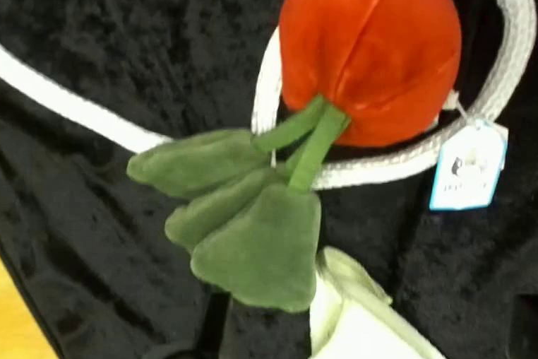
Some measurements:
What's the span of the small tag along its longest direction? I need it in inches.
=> approximately 2.0 inches
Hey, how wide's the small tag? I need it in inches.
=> approximately 1.3 inches
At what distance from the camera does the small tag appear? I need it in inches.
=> approximately 10.6 inches
